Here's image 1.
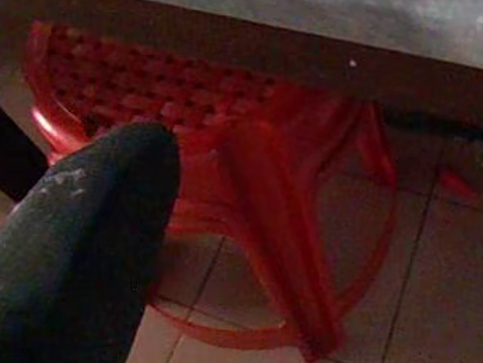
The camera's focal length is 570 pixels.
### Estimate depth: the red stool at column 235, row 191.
It's roughly 45.1 cm from the lens.

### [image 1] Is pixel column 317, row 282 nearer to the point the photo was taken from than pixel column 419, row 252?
Yes.

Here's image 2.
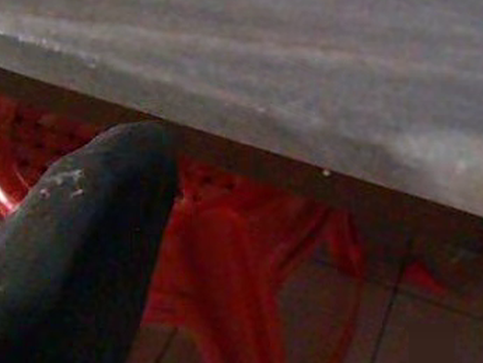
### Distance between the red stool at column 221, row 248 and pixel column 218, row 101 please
About 29.5 cm.

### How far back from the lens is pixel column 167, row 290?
Somewhere near 44.1 cm.

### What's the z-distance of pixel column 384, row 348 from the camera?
It's 80.7 cm away.

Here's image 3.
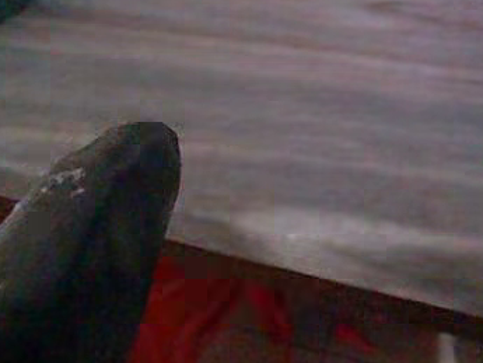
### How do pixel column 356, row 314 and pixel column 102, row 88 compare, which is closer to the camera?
Pixel column 356, row 314, I think.

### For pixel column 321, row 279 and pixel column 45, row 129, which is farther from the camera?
The farther one is pixel column 45, row 129.

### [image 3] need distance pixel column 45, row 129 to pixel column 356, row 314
roughly 10.5 cm

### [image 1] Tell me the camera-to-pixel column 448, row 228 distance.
It's roughly 81.9 cm from the lens.

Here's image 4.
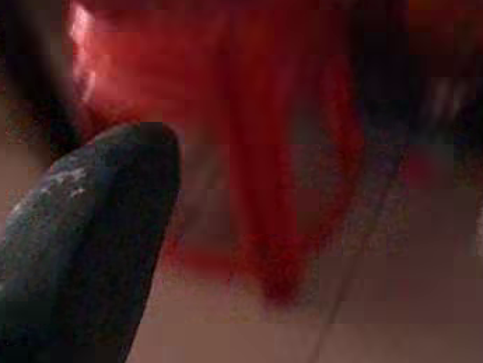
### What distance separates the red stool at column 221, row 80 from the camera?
The red stool at column 221, row 80 sits about 54.2 cm away.

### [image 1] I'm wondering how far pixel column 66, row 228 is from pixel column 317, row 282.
Somewhere around 55.8 cm.

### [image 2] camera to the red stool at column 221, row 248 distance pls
It's about 42.2 cm away.

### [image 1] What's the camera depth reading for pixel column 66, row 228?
6.9 cm from the camera.

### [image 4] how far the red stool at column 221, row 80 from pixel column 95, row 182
47.6 cm

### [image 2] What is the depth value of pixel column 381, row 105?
Maybe 12.5 cm.

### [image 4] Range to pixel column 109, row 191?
7.6 cm from the camera.

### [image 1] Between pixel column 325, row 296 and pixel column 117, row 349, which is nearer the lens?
Closer: pixel column 117, row 349

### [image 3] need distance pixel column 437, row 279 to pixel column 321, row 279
Best guess: 3.1 cm.

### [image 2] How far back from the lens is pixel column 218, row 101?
Around 13.5 cm.

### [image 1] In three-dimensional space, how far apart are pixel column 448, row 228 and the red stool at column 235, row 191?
Best guess: 48.4 cm.

